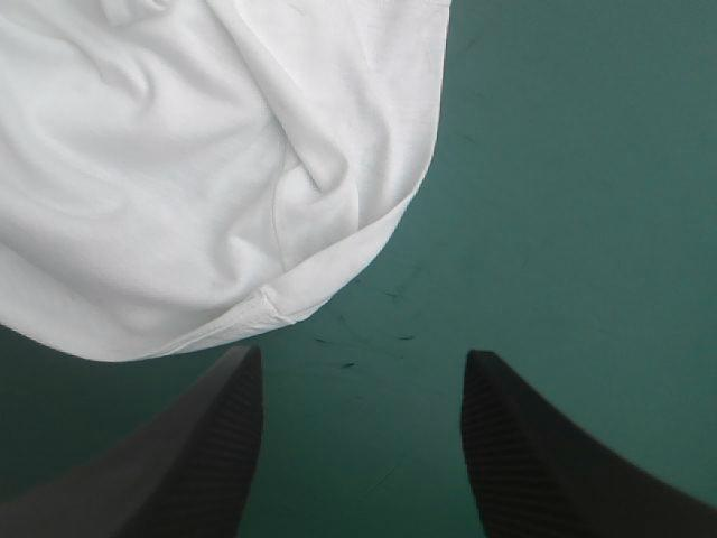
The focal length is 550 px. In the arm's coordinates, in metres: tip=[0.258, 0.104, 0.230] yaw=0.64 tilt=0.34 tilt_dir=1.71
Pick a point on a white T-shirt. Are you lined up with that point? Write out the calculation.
White T-shirt: at (213, 159)
Spot straight below the gripper: (310, 294)
Error right in the picture ~ -0.044 m
Error up in the picture ~ 0.060 m
Picture right, in the arm's axes = (cos(yaw), sin(yaw)) = (cos(0.64), sin(0.64)) = (0.802, 0.597)
Picture up, in the arm's axes = (-sin(yaw), cos(yaw)) = (-0.597, 0.802)
Move = error right * picture right + error up * picture up = -0.044 * (0.802, 0.597) + 0.060 * (-0.597, 0.802) = (-0.071, 0.022) m
Goal = tip + move = (0.258, 0.104) + (-0.071, 0.022) = (0.187, 0.126) m
Distance to move = sqrt((-0.071)**2 + 0.022**2) = 0.074 m
Lined up (within 0.02 m)? 0.074 >= 0.02, so no
